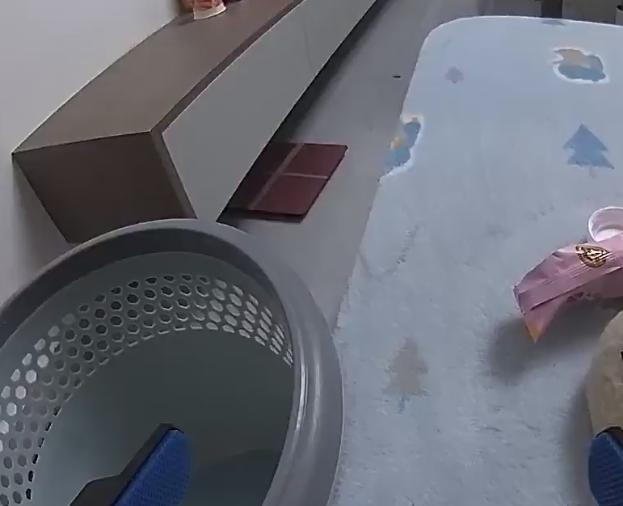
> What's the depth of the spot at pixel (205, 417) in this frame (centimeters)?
41.0 centimeters.
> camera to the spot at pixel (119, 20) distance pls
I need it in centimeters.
88.8 centimeters.
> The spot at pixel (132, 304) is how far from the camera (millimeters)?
336 millimeters.
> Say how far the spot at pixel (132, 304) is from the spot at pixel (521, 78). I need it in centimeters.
36.8 centimeters.
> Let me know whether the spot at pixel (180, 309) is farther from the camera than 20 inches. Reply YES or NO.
NO.
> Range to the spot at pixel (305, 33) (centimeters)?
100.3 centimeters.
